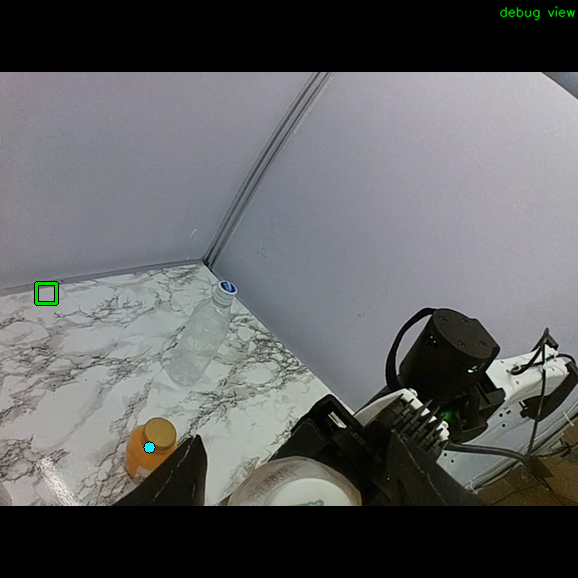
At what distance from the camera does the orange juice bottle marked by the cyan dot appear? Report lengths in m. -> 0.288 meters.
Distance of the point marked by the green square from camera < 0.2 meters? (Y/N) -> N.
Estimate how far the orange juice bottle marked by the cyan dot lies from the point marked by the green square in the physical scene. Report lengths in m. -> 0.392 meters.
